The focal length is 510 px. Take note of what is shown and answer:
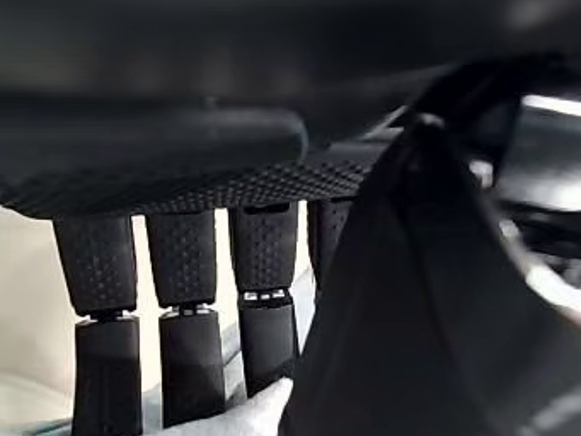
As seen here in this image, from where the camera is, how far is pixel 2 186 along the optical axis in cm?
7.3

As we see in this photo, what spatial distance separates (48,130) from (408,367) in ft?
0.163

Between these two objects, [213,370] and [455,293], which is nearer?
[455,293]

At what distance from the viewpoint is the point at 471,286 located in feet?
0.177

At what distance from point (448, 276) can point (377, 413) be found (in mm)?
19

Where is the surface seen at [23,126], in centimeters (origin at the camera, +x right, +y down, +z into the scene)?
(-3.2, -1.1, 5.8)

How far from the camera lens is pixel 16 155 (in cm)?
6.2

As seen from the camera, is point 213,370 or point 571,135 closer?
point 571,135

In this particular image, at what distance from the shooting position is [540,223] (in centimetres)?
6.4

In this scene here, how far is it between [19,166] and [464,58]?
5.5 cm

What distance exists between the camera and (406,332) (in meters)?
0.059

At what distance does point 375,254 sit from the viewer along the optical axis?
0.062 m

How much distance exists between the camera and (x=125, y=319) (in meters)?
0.131

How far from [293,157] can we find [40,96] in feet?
0.111

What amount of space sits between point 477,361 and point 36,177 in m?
0.059

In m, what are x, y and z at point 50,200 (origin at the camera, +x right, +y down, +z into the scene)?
(-0.041, -0.003, 0.084)

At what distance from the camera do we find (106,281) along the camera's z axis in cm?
12.3

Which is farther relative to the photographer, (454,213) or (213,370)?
(213,370)

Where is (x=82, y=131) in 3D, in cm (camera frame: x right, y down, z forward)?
(-2.5, -1.0, 6.0)

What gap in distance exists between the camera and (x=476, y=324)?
0.054 m
